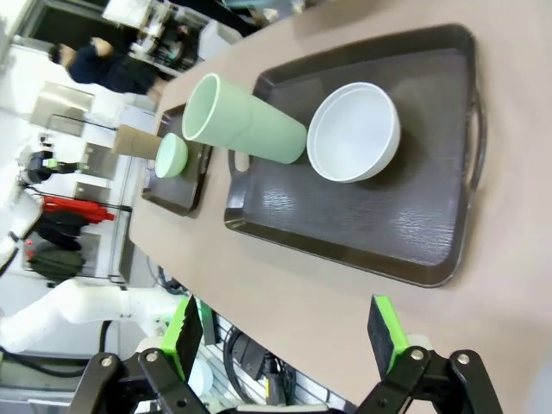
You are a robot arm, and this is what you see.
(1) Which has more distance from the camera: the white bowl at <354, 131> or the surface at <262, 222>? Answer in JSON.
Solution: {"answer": "surface at <262, 222>"}
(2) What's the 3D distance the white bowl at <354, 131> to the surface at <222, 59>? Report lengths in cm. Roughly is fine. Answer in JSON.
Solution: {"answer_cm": 52}
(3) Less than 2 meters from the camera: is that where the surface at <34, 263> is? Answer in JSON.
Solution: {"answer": false}
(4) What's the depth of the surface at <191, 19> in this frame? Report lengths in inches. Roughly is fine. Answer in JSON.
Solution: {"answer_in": 100}
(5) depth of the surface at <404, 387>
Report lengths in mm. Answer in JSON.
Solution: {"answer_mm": 80}
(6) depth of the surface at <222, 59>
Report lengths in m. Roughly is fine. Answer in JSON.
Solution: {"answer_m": 0.74}
